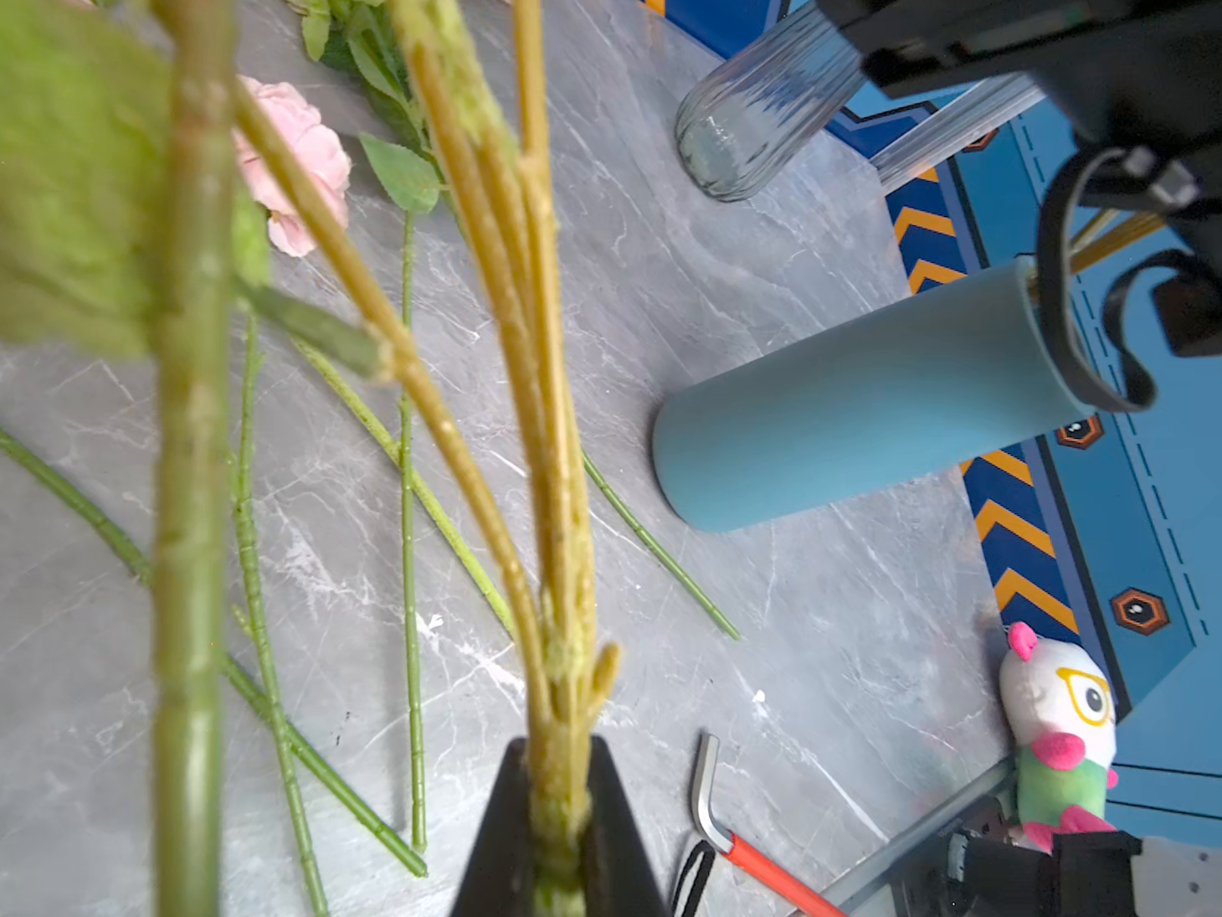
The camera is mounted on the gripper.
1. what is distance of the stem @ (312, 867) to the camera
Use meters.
0.220
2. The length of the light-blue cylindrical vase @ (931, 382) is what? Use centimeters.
20.6
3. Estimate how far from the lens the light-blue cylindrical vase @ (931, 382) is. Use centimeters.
25.5
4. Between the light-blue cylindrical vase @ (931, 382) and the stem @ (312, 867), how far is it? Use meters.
0.324
